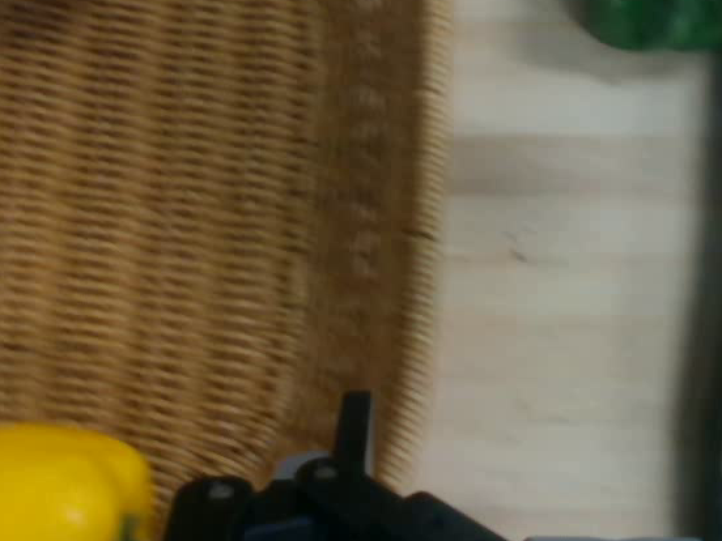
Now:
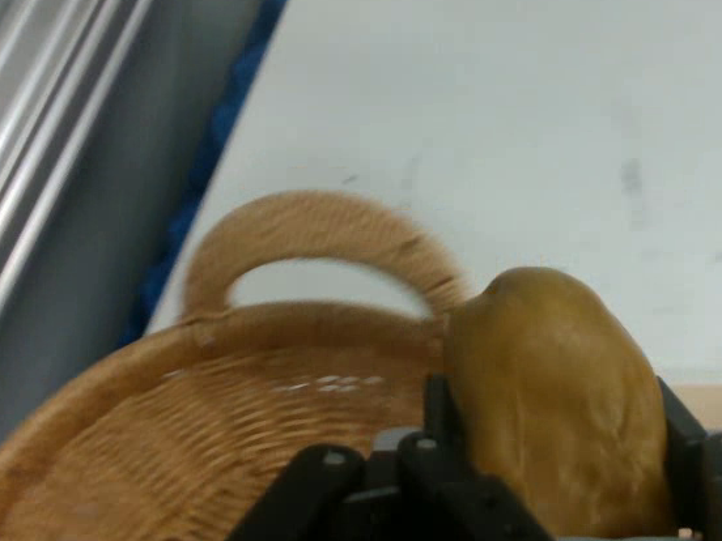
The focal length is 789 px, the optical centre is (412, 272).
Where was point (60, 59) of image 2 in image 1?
out of view
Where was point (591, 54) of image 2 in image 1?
out of view
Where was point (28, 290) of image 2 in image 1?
out of view
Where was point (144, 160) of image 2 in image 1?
out of view
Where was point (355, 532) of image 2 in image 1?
moved
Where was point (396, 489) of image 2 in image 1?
moved
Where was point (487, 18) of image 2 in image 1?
out of view
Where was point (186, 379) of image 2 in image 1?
out of view
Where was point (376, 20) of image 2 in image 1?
out of view
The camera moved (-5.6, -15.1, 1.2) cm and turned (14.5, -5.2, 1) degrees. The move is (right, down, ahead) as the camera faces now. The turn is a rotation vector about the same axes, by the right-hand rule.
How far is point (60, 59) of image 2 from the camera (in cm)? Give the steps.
Same point in image 1: out of view, so can't triangulate
Depth by eye ~ 46.9 cm
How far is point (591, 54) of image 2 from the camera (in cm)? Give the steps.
Same point in image 1: out of view, so can't triangulate
Depth by eye ~ 43.4 cm
